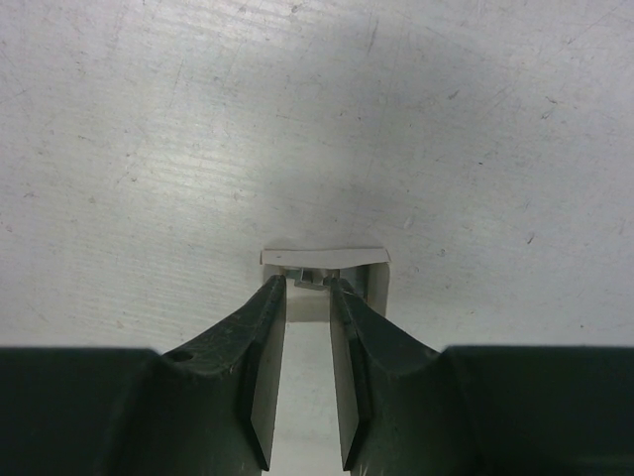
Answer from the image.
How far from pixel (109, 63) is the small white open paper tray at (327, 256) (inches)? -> 4.3 in
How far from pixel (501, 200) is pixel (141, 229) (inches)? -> 5.9 in
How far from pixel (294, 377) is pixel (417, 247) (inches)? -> 3.6 in
